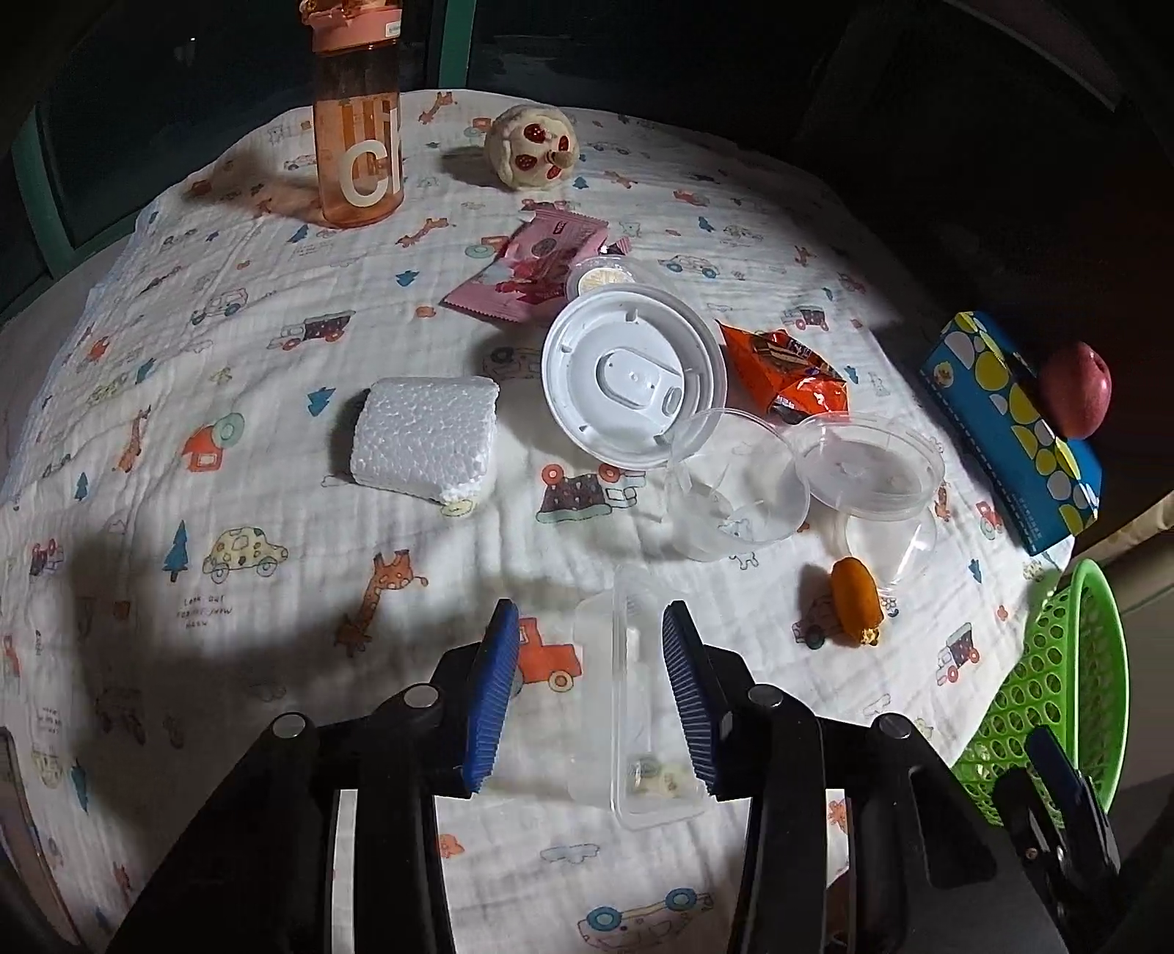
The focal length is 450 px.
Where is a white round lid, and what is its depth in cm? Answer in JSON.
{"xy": [633, 362], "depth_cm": 22.4}
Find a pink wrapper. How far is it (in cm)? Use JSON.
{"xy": [523, 282], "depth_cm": 25.9}
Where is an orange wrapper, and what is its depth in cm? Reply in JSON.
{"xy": [784, 376], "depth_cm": 24.1}
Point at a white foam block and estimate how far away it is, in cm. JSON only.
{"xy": [422, 432], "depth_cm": 18.3}
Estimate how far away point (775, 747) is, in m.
0.064
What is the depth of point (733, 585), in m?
0.205
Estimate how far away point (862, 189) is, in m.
0.533
